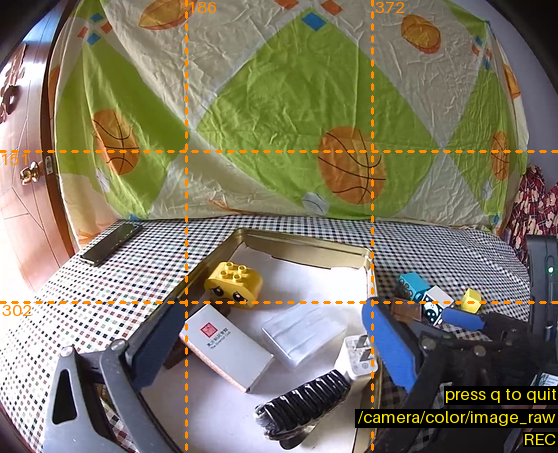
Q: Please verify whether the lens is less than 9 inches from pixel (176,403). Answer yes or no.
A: Yes
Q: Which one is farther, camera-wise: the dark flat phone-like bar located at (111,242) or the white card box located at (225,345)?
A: dark flat phone-like bar
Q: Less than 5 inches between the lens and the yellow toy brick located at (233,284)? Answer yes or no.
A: No
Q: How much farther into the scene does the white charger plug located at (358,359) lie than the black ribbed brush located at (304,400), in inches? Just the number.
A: 0.9
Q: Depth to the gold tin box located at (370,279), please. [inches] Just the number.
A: 9.2
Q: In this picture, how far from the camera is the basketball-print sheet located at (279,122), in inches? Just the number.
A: 13.8
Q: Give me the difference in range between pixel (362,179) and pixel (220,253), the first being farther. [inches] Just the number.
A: 4.7
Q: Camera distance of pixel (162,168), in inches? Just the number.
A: 15.5
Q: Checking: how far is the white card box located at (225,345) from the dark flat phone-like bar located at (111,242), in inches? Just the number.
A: 14.5
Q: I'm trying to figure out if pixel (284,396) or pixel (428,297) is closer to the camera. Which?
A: pixel (284,396)
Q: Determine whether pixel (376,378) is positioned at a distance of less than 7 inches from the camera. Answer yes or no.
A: Yes
